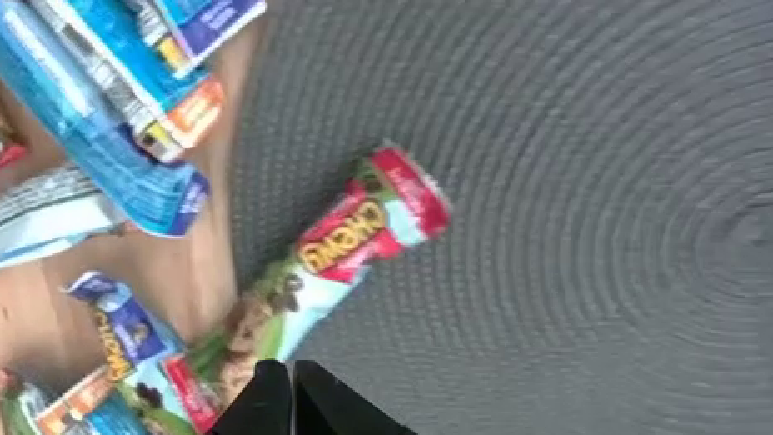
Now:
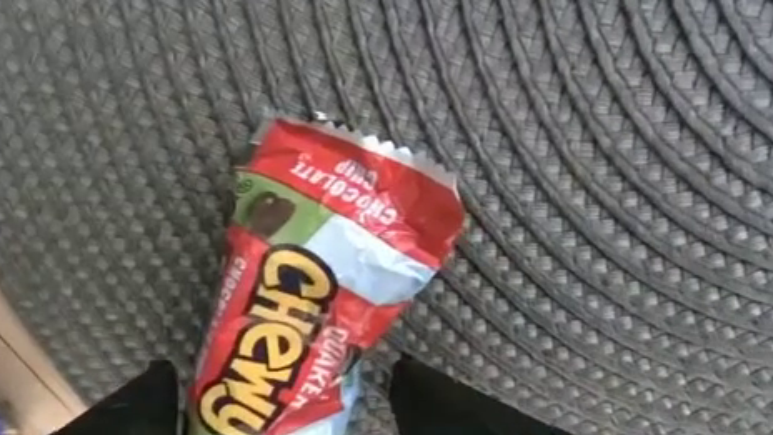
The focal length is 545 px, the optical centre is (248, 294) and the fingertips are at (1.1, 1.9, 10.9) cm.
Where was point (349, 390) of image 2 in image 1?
[359, 276]
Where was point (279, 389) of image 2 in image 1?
[338, 257]
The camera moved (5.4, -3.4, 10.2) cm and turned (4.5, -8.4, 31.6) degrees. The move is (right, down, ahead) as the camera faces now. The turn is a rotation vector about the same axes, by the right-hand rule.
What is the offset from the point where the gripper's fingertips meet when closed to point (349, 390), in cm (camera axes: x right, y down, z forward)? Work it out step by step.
In image 1: (359, 276)
Lens distortion: small
Without the rotation = (359, 276) rotated by (-4.5, 8.4, -31.6) degrees = (425, 237)
Parallax in y = 237 − 390 = -153 px
Pixels from centre = 237 − 294 = -57 px
Depth = (focal length × move down − pixels from centre × move ahead) / parallax = (545 × (-3.4) − (-57) × 10.2) / (-153) = (-1853 − (-581.4)) / (-153) = -1271.6 / (-153) = 8.3 cm
Right of the camera = (x − centre x) × depth / focal length = (349 − 248) × 8.3 / 545 = 1.5 cm
Down from the camera = (y − centre y) × depth / focal length = (390 − 294) × 8.3 / 545 = 1.5 cm
Offset = (right, down, depth) − fingertips = (1.5, 1.5, 8.3) − (1.1, 1.9, 10.9) = (0.4, -0.4, -2.6) cm
Between the fingers? maybe
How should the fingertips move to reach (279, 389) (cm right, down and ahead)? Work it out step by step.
In image 1: (338, 257)
Lens distortion: small
Without the rotation = (338, 257) rotated by (-4.5, 8.4, -31.6) degrees = (395, 233)
Parallax in y = 233 − 389 = -156 px
Pixels from centre = 233 − 294 = -61 px
Depth = (focal length × move down − pixels from centre × move ahead) / parallax = (545 × (-3.4) − (-61) × 10.2) / (-156) = (-1853 − (-622.2)) / (-156) = -1230.8 / (-156) = 7.9 cm
Right of the camera = (x − centre x) × depth / focal length = (279 − 248) × 7.9 / 545 = 0.4 cm
Down from the camera = (y − centre y) × depth / focal length = (389 − 294) × 7.9 / 545 = 1.4 cm
Offset = (right, down, depth) − fingertips = (0.4, 1.4, 7.9) − (1.1, 1.9, 10.9) = (-0.7, -0.5, -3.0) cm
Between the fingers? maybe
